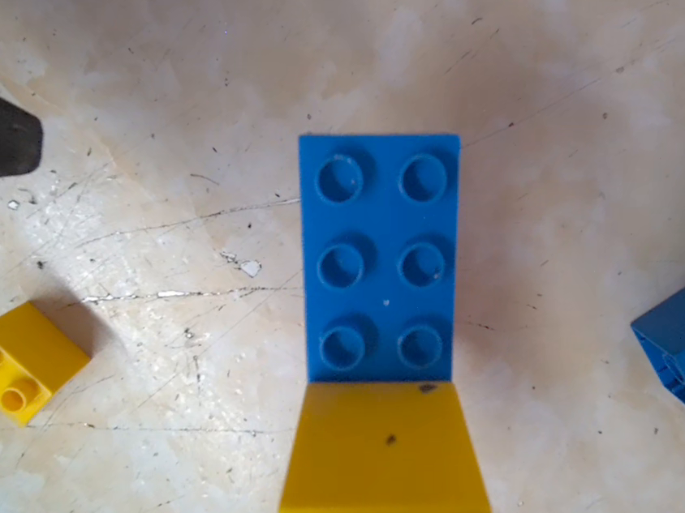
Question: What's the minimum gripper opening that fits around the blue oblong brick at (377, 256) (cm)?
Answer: Somewhere near 3.1 cm.

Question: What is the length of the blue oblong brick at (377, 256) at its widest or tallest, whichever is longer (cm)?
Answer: Probably 4.7 cm.

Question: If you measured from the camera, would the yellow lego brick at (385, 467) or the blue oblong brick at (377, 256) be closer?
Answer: Closer: the yellow lego brick

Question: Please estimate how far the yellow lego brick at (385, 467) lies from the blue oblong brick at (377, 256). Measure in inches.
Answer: Around 1.5 in.

